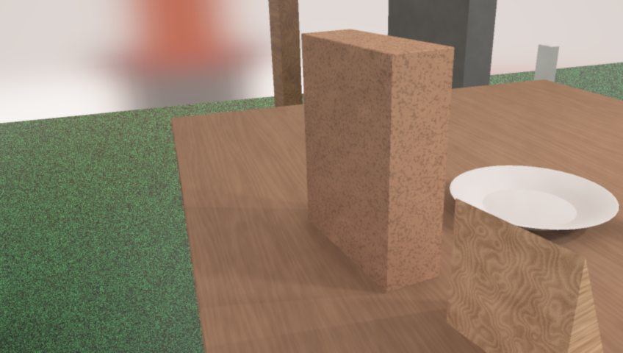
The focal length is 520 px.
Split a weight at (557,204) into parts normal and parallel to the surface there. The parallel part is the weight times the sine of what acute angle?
~0 degrees
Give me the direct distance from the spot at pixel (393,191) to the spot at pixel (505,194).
~0.302 m
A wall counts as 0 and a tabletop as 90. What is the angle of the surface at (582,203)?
~67 degrees
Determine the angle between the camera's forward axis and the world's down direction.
~68 degrees
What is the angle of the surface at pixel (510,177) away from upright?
~63 degrees
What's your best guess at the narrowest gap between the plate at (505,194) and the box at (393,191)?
~0.099 m
